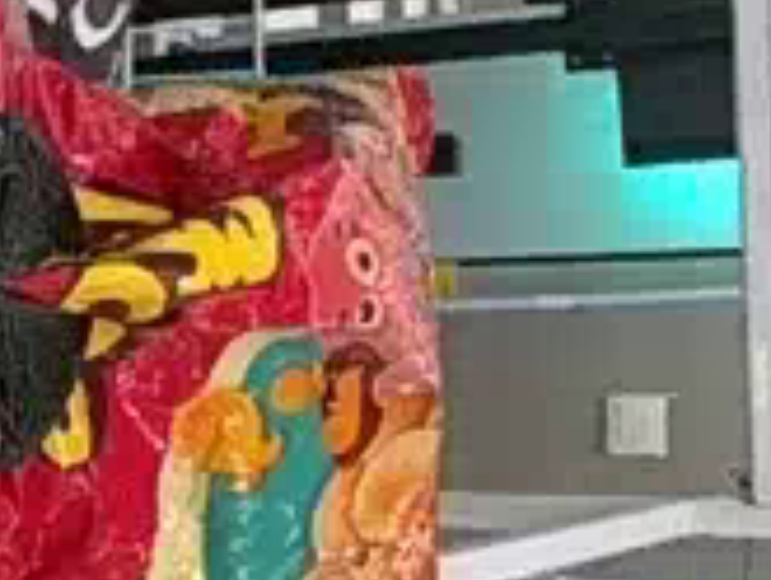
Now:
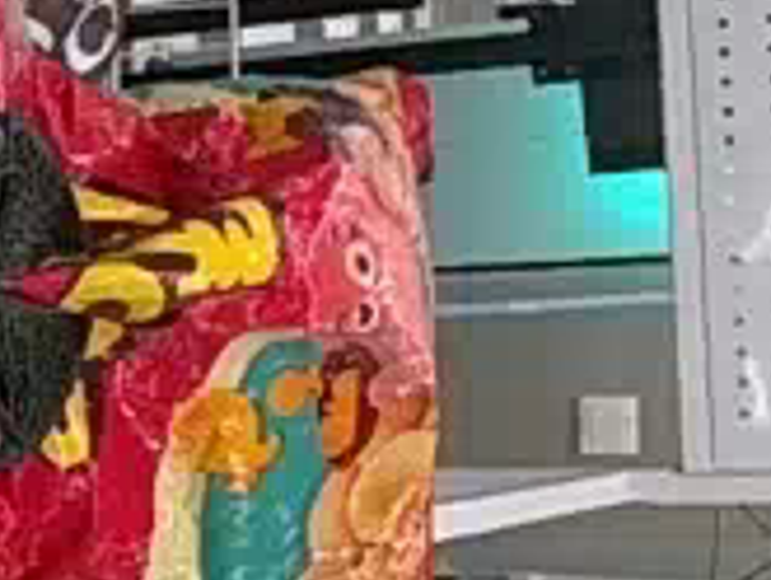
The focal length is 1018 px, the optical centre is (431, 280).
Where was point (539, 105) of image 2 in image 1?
[572, 93]
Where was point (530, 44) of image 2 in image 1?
[565, 30]
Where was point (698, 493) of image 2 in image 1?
[766, 526]
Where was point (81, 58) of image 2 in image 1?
[89, 34]
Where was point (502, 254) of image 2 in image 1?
[529, 246]
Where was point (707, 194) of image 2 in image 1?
out of view
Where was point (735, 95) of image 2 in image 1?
out of view
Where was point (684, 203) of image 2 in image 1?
[758, 201]
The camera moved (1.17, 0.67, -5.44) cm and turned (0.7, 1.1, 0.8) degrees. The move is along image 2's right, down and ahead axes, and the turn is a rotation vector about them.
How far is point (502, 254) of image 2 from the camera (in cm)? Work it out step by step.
Same point in image 1: (529, 246)
Lens distortion: small
Corrected for the turn = (529, 246) rotated by (-0.7, -1.1, -0.8) degrees = (509, 257)
Disparity in x = 509 - 502 = 7 px, too small to triangulate
Depth by eye: about 225.8 cm
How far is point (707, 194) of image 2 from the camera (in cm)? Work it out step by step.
Same point in image 1: out of view, so can't triangulate
Depth by eye: about 54.1 cm
